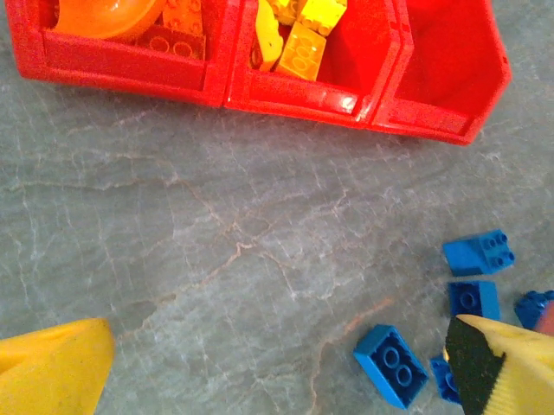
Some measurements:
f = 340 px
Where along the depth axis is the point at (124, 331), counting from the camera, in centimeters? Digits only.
20.4
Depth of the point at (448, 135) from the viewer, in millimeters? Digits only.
310
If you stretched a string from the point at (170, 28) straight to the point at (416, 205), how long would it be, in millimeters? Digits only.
255
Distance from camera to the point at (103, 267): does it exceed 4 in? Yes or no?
yes
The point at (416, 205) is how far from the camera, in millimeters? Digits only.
318
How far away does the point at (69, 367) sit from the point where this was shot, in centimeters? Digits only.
7.8
